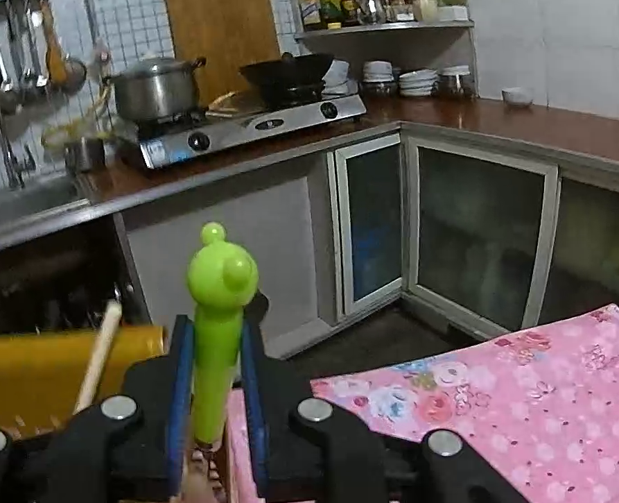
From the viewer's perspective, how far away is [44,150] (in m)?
1.149

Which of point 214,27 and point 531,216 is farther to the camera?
point 214,27

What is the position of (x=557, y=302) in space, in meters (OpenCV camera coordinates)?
(0.714, 0.153, 1.062)

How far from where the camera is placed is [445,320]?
1436 mm

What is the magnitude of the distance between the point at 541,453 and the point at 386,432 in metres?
0.129

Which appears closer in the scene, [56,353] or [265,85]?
[56,353]

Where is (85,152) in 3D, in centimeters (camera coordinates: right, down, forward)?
(-68.2, -30.2, 116.1)

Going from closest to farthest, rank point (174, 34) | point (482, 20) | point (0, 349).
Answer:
point (0, 349) → point (174, 34) → point (482, 20)

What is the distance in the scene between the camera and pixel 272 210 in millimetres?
1196

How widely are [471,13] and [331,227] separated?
108.8 centimetres

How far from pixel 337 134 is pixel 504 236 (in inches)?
22.59

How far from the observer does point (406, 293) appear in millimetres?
1554

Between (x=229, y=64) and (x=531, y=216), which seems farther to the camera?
(x=229, y=64)

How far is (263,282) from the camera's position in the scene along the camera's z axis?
1.265 metres

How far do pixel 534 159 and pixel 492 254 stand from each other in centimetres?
35.6

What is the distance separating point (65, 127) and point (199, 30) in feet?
1.965

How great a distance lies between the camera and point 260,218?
118.0cm

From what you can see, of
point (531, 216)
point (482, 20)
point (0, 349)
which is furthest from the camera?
point (482, 20)

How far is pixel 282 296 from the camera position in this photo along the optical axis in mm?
1338

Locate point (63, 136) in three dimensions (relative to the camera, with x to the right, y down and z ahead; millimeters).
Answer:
(-774, -365, 1162)

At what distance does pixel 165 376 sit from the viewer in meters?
0.089

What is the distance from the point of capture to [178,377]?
0.090 meters

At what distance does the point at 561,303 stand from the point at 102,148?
1.463m
